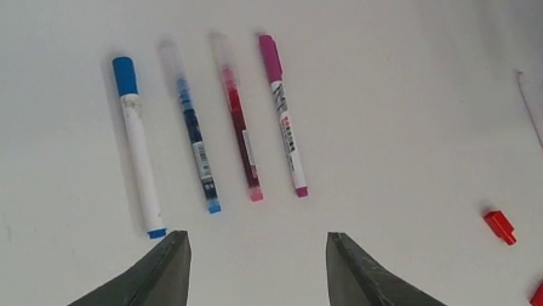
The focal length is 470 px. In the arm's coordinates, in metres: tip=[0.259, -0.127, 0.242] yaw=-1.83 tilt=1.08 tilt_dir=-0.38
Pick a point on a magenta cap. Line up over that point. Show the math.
Magenta cap: pixel (270, 55)
Spot straight below the gripper: (192, 261)
Gap right in the picture ≈ 0.061 m
Gap up in the picture ≈ 0.173 m
Picture right, in the arm's axes = (cos(yaw), sin(yaw)) = (cos(-1.83), sin(-1.83)) = (-0.256, -0.967)
Picture up, in the arm's axes = (-sin(yaw), cos(yaw)) = (0.967, -0.256)
Move = gap right · picture right + gap up · picture up = 0.061 · (-0.256, -0.967) + 0.173 · (0.967, -0.256) = (0.152, -0.103) m
New position = tip + move = (0.259, -0.127) + (0.152, -0.103) = (0.411, -0.230) m
Length of the move = √(0.152² + (-0.103)²) = 0.184 m
Lined up before moving (within 0.02 m)? 0.184 ≥ 0.02, so no
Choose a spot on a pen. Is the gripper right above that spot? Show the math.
Pen: pixel (167, 50)
Spot straight below the gripper: (192, 261)
Gap right in the picture ≈ -0.026 m
Gap up in the picture ≈ 0.172 m
Picture right, in the arm's axes = (cos(yaw), sin(yaw)) = (cos(-1.83), sin(-1.83)) = (-0.256, -0.967)
Picture up, in the arm's axes = (-sin(yaw), cos(yaw)) = (0.967, -0.256)
Move = gap right · picture right + gap up · picture up = -0.026 · (-0.256, -0.967) + 0.172 · (0.967, -0.256) = (0.173, -0.019) m
New position = tip + move = (0.259, -0.127) + (0.173, -0.019) = (0.432, -0.146) m
Length of the move = √(0.173² + (-0.019)²) = 0.174 m
Lined up (within 0.02 m)? 0.174 ≥ 0.02, so no
